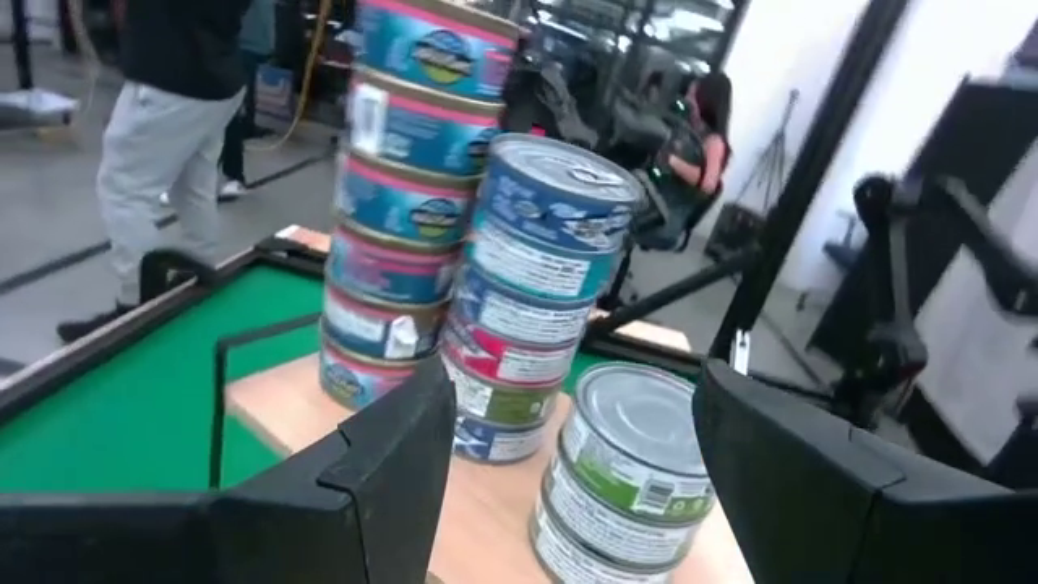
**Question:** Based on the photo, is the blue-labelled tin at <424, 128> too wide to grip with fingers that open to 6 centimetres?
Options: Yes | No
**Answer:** No

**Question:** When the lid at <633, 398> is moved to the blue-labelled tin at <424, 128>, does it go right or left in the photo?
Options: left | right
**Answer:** left

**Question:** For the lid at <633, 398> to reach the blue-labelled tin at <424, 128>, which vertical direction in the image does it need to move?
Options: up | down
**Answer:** up

